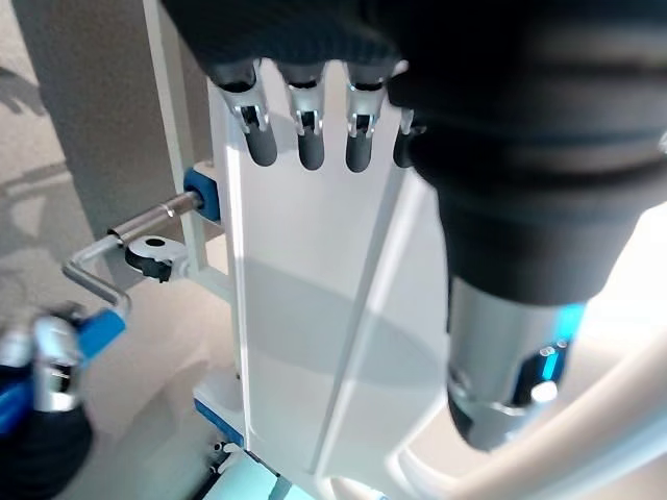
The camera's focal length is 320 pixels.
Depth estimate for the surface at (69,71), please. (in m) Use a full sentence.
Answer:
From where the picture was taken, the surface at (69,71) is about 0.483 meters away.
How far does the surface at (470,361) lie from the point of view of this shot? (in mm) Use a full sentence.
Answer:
The z-distance from the camera to the surface at (470,361) is 75 millimeters.
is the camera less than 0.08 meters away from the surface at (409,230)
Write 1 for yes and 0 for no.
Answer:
0
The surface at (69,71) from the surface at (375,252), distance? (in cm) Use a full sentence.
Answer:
The estimated distance from the surface at (375,252) to the surface at (69,71) is 59.1 centimeters.
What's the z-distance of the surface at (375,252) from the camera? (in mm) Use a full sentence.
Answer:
The z-distance from the camera to the surface at (375,252) is 191 millimeters.
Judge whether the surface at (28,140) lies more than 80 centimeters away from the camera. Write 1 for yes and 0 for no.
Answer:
0
